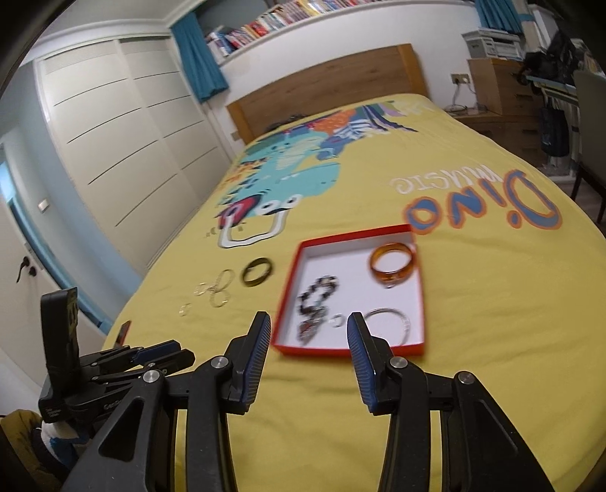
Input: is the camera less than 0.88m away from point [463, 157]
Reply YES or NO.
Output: YES
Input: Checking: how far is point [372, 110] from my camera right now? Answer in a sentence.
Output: Along the camera's viewing axis, point [372, 110] is 1.134m out.
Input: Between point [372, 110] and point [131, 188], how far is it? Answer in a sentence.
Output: A straight line from point [131, 188] to point [372, 110] would be 1.482m long.
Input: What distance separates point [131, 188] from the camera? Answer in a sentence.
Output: Relative to the camera, point [131, 188] sits at a depth of 1.032m.
